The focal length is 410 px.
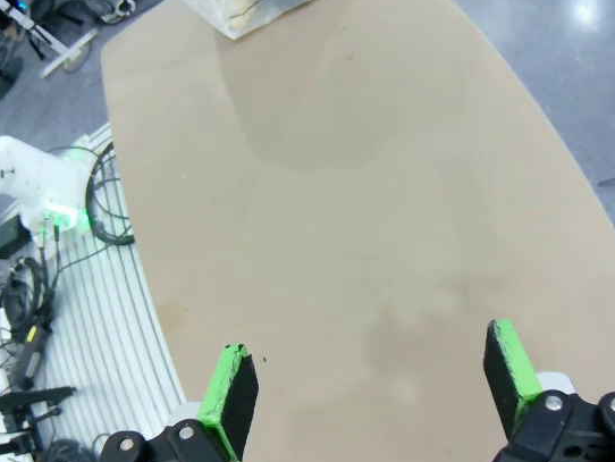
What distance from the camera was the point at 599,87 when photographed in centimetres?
126.6

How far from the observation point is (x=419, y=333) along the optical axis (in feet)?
1.477

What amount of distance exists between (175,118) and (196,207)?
164 mm

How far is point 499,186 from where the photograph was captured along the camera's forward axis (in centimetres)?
45.8

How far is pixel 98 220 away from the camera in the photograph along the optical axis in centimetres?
80.4

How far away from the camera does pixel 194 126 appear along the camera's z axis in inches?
23.86

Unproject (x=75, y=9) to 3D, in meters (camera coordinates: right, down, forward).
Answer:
(-1.664, -1.561, 2.295)

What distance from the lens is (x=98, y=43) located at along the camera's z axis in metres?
2.196

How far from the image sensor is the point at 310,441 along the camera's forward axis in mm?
456

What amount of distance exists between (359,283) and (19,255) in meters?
0.890

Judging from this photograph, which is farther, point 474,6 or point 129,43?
point 474,6

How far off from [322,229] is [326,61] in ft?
0.824

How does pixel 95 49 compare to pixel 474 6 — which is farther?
pixel 95 49

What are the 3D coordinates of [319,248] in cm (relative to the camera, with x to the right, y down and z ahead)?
(1.5, 2.1, 50.7)

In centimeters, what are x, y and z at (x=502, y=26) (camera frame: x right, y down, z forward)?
(80.4, -85.7, 143.6)

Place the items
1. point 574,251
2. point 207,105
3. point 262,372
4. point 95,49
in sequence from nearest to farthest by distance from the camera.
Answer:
point 574,251
point 262,372
point 207,105
point 95,49

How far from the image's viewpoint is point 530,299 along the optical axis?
1.376 ft

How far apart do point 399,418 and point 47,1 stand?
3.139 metres

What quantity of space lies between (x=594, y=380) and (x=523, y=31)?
1548mm

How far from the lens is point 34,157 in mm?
694

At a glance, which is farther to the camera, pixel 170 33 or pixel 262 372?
pixel 170 33

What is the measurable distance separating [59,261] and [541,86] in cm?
167.1

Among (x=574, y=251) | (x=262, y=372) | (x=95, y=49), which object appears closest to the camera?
(x=574, y=251)
